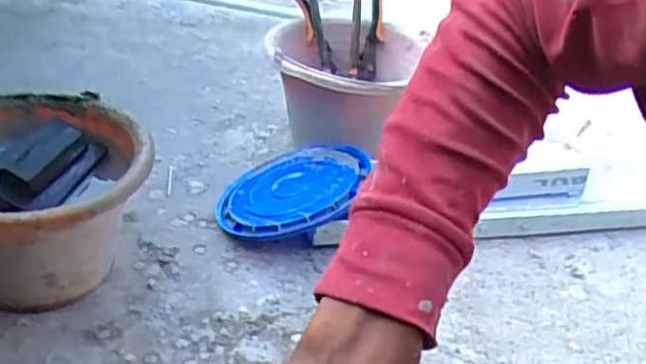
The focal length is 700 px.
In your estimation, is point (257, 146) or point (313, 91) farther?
point (257, 146)

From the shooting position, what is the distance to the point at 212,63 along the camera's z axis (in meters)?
1.322

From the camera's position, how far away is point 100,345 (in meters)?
0.709

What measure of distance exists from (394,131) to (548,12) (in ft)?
0.304

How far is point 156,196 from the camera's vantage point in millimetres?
939

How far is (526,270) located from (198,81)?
663 millimetres

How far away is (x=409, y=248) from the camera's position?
1.102ft

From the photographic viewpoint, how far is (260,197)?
0.908 metres

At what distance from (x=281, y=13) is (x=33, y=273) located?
95.7 centimetres

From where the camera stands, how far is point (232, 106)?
1183mm

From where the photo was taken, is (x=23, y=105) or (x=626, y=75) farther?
(x=23, y=105)

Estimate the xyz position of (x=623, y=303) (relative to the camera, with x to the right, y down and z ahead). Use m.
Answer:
(0.352, 0.142, 0.839)

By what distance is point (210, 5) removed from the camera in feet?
5.080

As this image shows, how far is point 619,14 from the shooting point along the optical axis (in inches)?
12.30

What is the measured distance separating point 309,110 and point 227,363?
40.6 cm

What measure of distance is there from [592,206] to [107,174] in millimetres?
624

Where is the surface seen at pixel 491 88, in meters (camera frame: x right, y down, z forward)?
(0.084, -0.047, 0.358)

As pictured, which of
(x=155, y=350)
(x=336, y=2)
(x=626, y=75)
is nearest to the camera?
(x=626, y=75)

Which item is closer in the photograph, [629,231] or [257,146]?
[629,231]

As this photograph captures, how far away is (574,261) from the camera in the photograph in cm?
89.5

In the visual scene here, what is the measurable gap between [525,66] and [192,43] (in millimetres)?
1110

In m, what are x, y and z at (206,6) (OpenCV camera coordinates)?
(-0.257, -0.387, 1.551)

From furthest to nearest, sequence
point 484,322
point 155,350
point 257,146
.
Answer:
1. point 257,146
2. point 484,322
3. point 155,350
